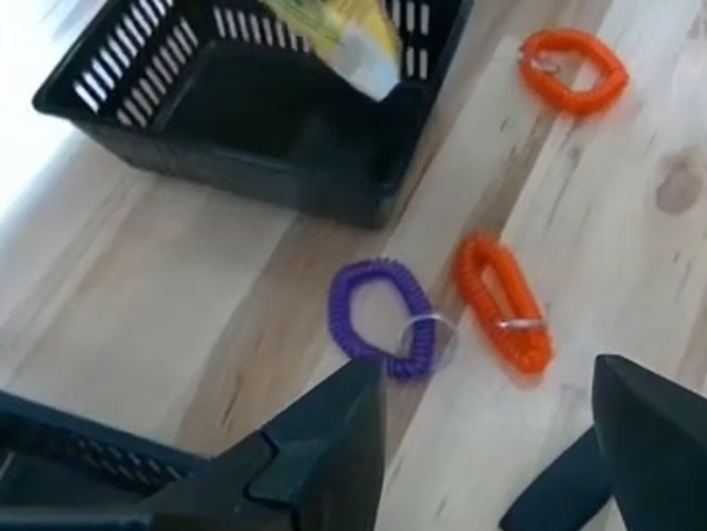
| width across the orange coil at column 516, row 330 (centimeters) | 2.4 |
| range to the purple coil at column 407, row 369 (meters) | 0.241 |
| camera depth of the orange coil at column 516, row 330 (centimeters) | 24.2 |
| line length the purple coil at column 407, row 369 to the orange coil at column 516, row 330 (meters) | 0.045 |
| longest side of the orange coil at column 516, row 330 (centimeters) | 6.5 |
